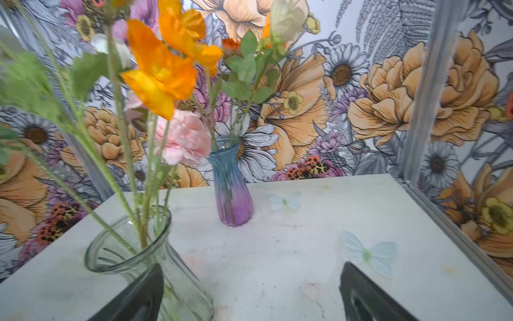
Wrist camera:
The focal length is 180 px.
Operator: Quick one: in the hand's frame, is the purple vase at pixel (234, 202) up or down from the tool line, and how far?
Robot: 19.9 cm down.
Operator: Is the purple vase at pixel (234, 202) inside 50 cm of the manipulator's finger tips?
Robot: Yes.
